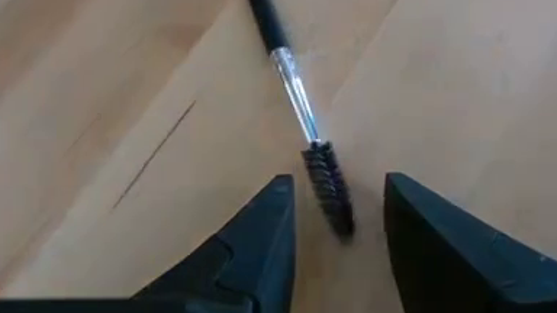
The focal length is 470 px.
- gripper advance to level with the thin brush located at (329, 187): 0.008 meters.
